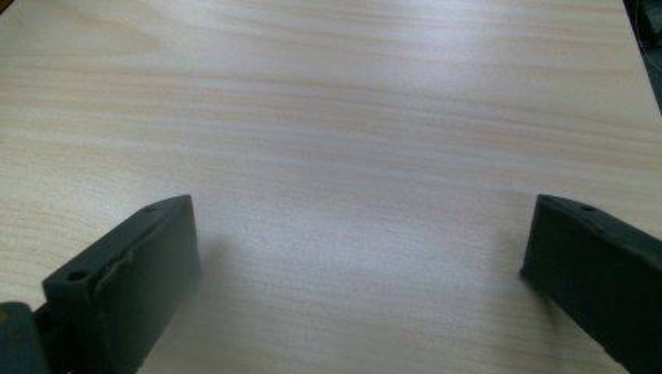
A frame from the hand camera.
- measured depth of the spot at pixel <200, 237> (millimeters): 102
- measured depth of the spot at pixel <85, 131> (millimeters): 119
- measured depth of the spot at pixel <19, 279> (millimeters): 96
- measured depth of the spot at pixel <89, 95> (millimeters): 126
